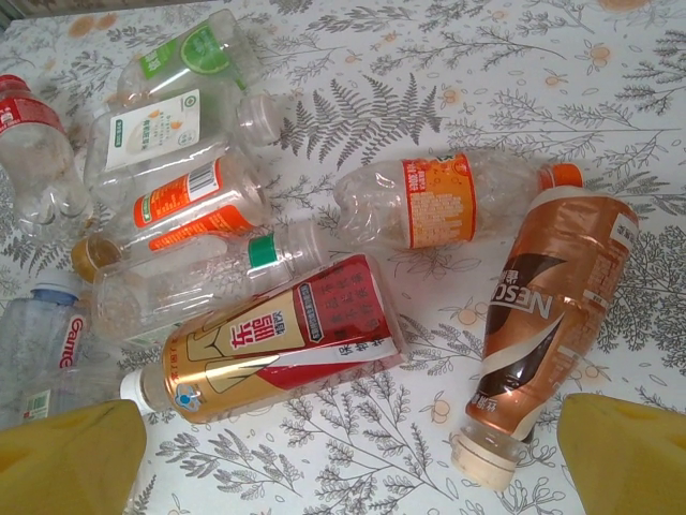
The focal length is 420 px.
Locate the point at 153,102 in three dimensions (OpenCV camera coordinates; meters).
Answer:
(-0.167, -0.134, 0.361)

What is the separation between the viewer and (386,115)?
1.171 feet

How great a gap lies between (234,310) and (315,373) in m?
0.063

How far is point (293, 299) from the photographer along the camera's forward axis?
239mm

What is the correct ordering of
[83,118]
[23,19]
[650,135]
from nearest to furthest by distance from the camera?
1. [650,135]
2. [83,118]
3. [23,19]

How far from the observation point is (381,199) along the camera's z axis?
0.857 ft

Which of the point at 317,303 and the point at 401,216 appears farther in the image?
the point at 401,216

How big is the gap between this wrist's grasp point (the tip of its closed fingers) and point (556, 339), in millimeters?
155

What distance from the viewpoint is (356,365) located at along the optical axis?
0.228 m

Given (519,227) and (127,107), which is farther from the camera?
(127,107)

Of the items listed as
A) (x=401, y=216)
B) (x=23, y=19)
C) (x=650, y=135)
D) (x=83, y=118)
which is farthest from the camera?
(x=23, y=19)

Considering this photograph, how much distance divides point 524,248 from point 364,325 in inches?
3.88

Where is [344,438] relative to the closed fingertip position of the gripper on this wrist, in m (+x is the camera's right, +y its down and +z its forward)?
(-0.002, 0.080, 0.172)

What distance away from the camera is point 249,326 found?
0.788 ft

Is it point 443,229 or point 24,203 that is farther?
point 24,203

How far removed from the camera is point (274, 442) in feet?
0.905

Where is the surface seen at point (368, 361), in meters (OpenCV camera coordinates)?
(0.012, 0.056, 0.225)

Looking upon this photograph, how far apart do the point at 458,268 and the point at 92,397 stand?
0.960 ft

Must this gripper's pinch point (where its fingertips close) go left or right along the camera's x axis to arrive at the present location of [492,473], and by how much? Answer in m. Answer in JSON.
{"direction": "right", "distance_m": 0.074}

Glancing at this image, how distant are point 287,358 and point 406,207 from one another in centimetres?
11.4

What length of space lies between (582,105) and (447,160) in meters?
0.135

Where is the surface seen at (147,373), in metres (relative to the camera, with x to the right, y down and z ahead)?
(-0.128, 0.075, 0.267)

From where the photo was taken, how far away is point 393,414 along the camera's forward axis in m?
0.264

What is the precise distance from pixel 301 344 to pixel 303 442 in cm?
8.5

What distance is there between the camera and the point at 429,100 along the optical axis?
35.2 cm

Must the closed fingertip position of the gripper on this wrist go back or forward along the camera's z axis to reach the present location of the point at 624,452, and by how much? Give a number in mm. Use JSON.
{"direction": "back", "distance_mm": 20}

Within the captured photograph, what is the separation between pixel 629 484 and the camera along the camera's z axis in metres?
0.072
